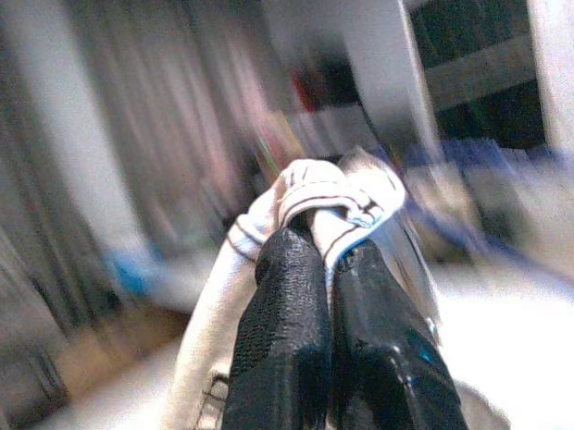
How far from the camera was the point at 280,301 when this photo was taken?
64mm

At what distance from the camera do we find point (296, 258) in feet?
0.236

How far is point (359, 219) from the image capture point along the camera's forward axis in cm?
8.7

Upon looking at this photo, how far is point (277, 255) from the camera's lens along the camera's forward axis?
2.88 inches

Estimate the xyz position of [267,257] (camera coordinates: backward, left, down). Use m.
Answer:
(-0.076, 0.004, 0.009)

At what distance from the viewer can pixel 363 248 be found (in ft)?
0.254

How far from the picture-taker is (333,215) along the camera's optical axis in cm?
8.7

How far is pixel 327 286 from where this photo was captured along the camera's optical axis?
0.229ft

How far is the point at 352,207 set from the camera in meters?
0.087

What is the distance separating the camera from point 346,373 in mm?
61

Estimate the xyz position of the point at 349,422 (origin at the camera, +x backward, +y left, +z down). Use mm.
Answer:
(-63, -10, 35)
